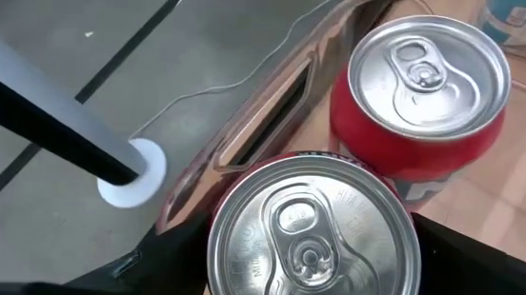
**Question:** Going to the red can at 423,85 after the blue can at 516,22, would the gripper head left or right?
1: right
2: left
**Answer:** 2

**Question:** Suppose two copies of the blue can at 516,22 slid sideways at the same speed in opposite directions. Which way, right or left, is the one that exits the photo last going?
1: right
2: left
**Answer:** 2

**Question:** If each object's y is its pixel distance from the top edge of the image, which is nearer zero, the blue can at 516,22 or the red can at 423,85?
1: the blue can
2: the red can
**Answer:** 1

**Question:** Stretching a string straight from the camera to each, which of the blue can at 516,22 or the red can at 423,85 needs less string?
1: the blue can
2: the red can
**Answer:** 2

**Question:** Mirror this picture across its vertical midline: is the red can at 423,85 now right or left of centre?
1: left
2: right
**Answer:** 1

